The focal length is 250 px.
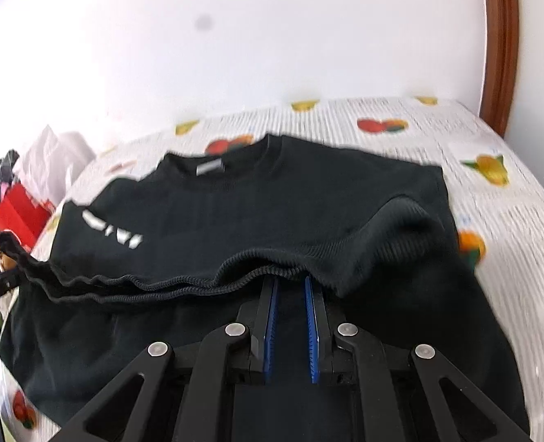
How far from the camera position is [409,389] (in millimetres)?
53

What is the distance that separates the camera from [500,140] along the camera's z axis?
0.885 feet

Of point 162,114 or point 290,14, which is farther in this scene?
point 162,114

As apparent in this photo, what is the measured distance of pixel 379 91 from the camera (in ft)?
1.385

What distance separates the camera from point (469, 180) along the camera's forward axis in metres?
0.233

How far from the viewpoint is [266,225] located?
0.243m

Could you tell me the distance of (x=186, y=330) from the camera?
0.518 ft

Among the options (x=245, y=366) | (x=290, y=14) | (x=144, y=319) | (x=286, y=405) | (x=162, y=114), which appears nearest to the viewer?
(x=245, y=366)

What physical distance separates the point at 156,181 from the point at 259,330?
1.063 ft

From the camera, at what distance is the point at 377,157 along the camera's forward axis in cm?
27.2

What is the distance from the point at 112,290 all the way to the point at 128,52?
1.611ft

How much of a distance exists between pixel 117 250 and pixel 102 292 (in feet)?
0.300

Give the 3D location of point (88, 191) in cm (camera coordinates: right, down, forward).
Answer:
(-38.5, -6.0, 42.9)

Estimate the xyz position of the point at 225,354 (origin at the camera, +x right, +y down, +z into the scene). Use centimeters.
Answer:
(-1.3, 3.6, 6.3)

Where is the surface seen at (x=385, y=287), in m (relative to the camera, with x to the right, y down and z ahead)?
(0.063, 0.038, 0.130)

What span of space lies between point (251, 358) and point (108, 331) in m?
0.181

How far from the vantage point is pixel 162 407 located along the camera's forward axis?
4.7 centimetres

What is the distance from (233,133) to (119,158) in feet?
0.937

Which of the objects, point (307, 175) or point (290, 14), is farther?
point (290, 14)

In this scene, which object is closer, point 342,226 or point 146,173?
point 342,226

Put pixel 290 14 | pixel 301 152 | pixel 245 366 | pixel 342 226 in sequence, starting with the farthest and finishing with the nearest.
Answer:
pixel 290 14
pixel 301 152
pixel 342 226
pixel 245 366

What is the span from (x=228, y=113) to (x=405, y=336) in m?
0.500

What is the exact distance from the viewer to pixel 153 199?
1.039 feet
